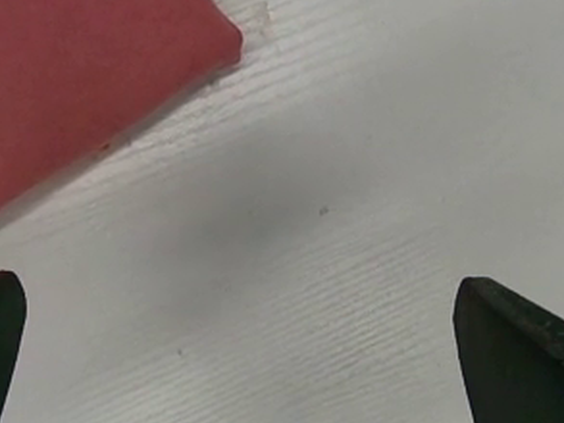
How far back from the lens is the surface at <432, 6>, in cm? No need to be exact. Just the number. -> 27
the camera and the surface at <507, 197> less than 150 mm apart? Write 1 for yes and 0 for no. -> 0
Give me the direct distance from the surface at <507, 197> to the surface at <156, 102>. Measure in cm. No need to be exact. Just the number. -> 13
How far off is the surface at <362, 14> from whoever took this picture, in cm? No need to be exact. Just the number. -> 27
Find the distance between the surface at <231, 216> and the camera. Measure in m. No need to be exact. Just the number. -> 0.28
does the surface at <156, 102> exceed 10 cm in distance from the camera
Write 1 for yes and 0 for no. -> 1
